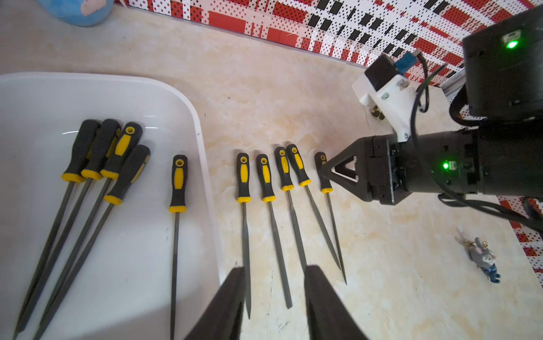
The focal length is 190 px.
The camera is separated from the spot at x=65, y=174 by 7 in.
In this image, the spot at x=321, y=207 is behind the white storage box at pixel x=59, y=94 by roughly 5 in.
Going straight from the white storage box at pixel x=59, y=94 to the spot at x=65, y=174 covers 3 in.
Along the optical axis, the spot at x=342, y=227 is offset behind the spot at x=361, y=153 by 3 in.
